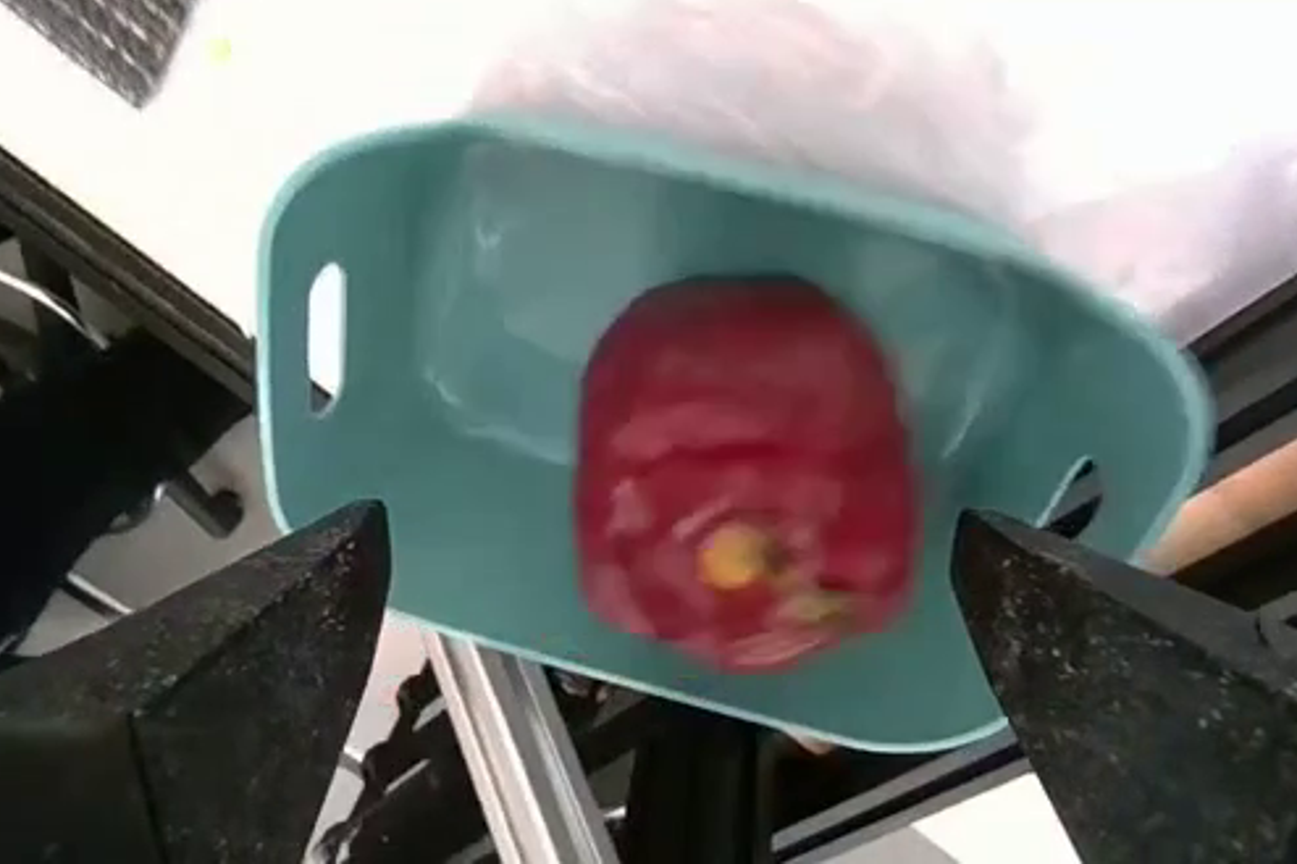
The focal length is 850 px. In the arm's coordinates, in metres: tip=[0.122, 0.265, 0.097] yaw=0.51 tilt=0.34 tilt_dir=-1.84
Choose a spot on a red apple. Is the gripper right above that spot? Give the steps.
Red apple: at (746, 497)
Where the gripper would land: (752, 228)
Offset right in the image ≈ 0.008 m
Offset up in the image ≈ -0.025 m
Image right, in the arm's axes = (cos(yaw), sin(yaw)) = (cos(0.51), sin(0.51)) = (0.873, 0.488)
Image up, in the arm's axes = (-sin(yaw), cos(yaw)) = (-0.488, 0.873)
Move = offset right · image right + offset up · image up = 0.008 · (0.873, 0.488) + (-0.025) · (-0.488, 0.873) = (0.019, -0.018) m
New position = tip + move = (0.122, 0.265) + (0.019, -0.018) = (0.141, 0.247) m
Distance to move = √(0.019² + (-0.018)²) = 0.026 m
Lined up (within 0.02 m)? 0.026 ≥ 0.02, so no
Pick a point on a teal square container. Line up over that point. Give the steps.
Teal square container: at (458, 313)
Where the gripper would land: (752, 228)
Offset right in the image ≈ -0.072 m
Offset up in the image ≈ -0.031 m
Image right, in the arm's axes = (cos(yaw), sin(yaw)) = (cos(0.51), sin(0.51)) = (0.873, 0.488)
Image up, in the arm's axes = (-sin(yaw), cos(yaw)) = (-0.488, 0.873)
Move = offset right · image right + offset up · image up = -0.072 · (0.873, 0.488) + (-0.031) · (-0.488, 0.873) = (-0.048, -0.062) m
New position = tip + move = (0.122, 0.265) + (-0.048, -0.062) = (0.074, 0.203) m
Distance to move = √((-0.048)² + (-0.062)²) = 0.078 m
Lined up before the move (within 0.02 m)? 0.078 ≥ 0.02, so no
